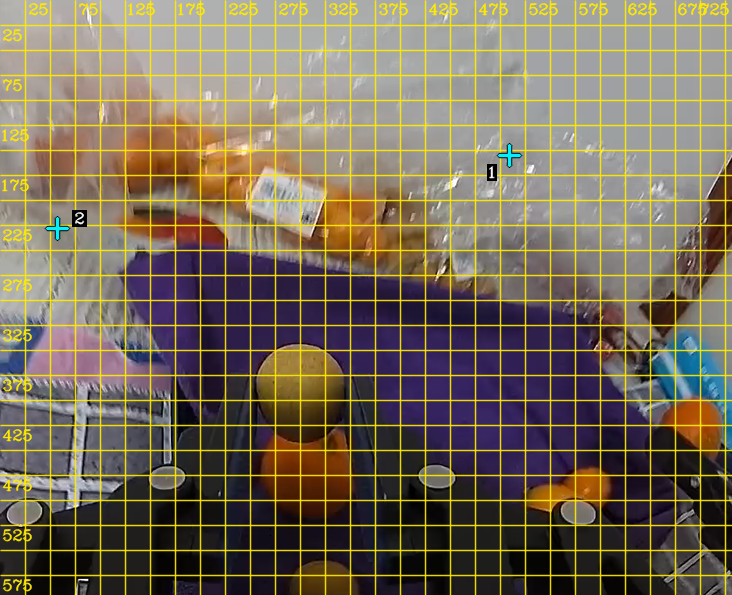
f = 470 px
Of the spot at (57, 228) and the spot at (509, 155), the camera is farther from the spot at (509, 155).
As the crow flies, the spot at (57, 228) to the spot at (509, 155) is 14.1 inches.
